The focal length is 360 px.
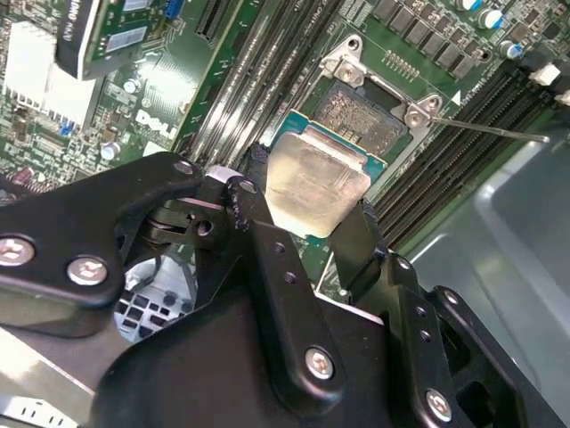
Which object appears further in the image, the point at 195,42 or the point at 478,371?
the point at 195,42

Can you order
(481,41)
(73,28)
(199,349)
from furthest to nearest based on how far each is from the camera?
(481,41) > (73,28) > (199,349)

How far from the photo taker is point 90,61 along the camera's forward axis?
12.9 cm

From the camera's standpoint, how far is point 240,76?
19.1cm

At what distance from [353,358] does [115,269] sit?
0.052 metres

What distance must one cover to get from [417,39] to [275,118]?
0.083 m

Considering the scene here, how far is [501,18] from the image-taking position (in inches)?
6.53

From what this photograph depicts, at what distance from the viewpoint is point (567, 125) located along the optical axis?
191 mm

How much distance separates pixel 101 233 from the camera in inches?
2.71

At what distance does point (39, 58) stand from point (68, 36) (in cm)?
8.3

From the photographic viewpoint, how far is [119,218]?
0.249 feet

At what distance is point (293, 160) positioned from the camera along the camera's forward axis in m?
0.138

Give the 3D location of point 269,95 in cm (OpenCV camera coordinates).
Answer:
(-0.8, -6.5, 19.7)

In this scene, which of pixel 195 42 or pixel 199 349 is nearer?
pixel 199 349

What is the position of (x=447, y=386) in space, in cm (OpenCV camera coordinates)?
(3.4, 3.6, 7.3)

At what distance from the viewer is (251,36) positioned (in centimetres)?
18.0

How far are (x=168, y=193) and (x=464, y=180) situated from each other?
0.192m

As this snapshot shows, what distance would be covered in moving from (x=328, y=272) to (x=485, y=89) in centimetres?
15.7

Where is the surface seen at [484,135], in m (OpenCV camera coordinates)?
(0.117, -0.045, 0.203)

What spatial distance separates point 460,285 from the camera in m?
0.204

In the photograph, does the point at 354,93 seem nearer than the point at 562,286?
No

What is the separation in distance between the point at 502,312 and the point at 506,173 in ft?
0.291

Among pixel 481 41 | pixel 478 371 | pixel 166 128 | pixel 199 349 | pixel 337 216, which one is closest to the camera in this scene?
pixel 199 349
